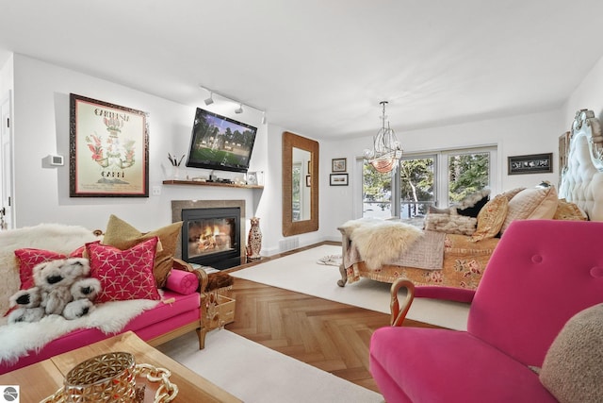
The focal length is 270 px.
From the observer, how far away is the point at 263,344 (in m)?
2.01

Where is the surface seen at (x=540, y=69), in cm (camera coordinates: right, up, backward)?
(261, 144, -298)

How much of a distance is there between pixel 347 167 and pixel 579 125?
13.9 feet

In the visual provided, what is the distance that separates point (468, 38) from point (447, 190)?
363cm

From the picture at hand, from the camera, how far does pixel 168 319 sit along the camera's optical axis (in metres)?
1.76

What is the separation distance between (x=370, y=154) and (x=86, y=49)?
372cm

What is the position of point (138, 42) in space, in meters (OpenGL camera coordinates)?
(-1.43, 1.39, -2.39)

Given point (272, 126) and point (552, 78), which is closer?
point (552, 78)

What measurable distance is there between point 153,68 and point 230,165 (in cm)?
178

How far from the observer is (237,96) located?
375 cm

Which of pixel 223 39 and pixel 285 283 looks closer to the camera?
pixel 223 39

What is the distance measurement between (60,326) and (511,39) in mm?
3783

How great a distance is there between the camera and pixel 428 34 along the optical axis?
91.0 inches

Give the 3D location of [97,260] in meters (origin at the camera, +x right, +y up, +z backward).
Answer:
(-1.25, -0.36, -1.68)

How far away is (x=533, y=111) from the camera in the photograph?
4523mm

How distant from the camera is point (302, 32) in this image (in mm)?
2277

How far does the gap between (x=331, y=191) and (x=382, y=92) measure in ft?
11.5

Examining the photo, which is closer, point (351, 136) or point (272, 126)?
point (272, 126)

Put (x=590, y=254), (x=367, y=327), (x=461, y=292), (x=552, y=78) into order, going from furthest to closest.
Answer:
1. (x=552, y=78)
2. (x=367, y=327)
3. (x=461, y=292)
4. (x=590, y=254)

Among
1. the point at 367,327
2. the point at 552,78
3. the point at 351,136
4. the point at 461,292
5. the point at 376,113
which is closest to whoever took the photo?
the point at 461,292

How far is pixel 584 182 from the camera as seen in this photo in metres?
2.51

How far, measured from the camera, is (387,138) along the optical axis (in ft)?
18.6

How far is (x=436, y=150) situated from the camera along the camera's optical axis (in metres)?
5.51
